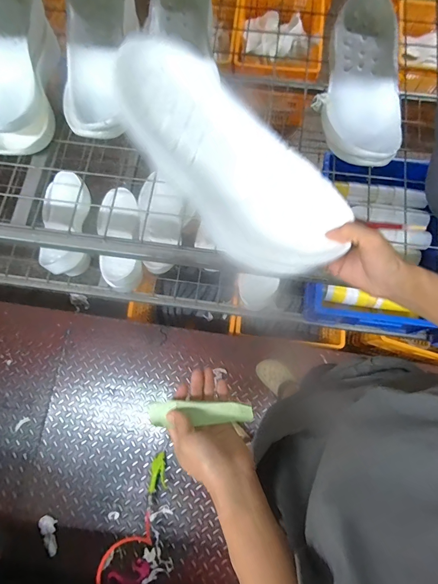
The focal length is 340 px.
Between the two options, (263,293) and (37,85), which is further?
(263,293)

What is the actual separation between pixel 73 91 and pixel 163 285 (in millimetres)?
533

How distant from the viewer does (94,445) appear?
1.21 metres

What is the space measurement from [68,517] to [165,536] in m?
0.33

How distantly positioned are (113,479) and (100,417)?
215 millimetres

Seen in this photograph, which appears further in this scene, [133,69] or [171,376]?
[171,376]

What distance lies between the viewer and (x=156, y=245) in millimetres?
602

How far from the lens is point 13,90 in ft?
1.98

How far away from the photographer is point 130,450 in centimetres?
120.7

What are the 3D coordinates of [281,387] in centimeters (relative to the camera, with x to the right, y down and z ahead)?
(22.0, 33.3, 117.4)

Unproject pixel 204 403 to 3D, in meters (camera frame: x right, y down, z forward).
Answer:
(-0.018, 0.138, 0.415)

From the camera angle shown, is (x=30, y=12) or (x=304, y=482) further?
(x=30, y=12)

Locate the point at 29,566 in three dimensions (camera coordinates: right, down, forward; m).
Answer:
(-0.611, 0.885, 1.083)

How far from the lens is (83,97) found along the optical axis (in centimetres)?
60.4

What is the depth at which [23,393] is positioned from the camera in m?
1.24

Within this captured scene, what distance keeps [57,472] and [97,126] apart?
1.15 meters

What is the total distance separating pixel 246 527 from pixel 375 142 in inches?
22.97

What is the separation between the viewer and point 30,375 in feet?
4.13

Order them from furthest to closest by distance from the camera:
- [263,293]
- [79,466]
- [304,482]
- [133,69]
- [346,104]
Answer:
[79,466] > [263,293] > [346,104] > [304,482] > [133,69]

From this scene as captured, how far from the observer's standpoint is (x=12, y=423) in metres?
1.22

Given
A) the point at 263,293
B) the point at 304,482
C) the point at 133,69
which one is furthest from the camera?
the point at 263,293

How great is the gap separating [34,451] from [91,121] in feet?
3.72

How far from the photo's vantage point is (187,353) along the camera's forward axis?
1.28 metres
